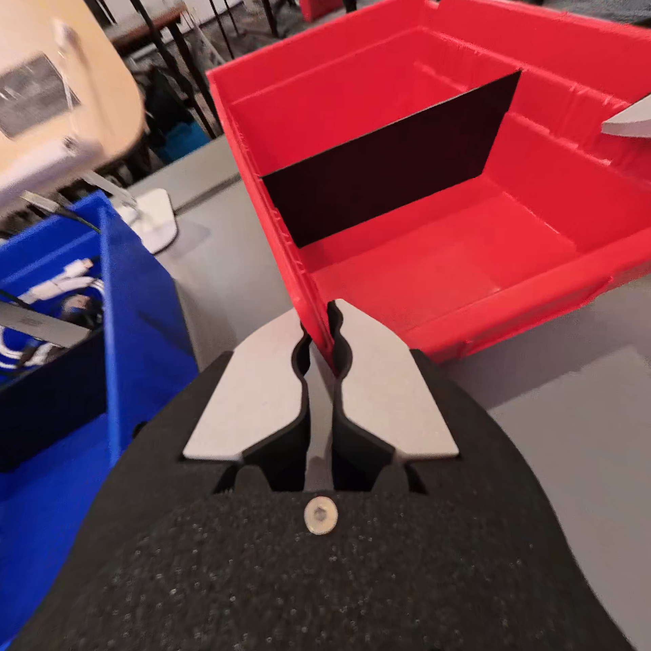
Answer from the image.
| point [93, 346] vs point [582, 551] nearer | Point [582, 551] |
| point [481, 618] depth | 38 mm |
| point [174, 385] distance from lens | 185 mm |
